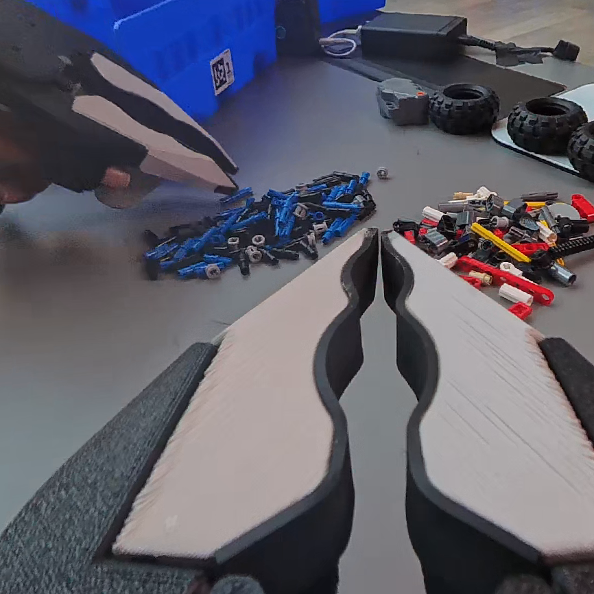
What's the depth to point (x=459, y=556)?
6.9 centimetres

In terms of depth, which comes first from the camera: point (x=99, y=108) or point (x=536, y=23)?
Point (x=99, y=108)

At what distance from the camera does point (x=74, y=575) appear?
6.6 centimetres

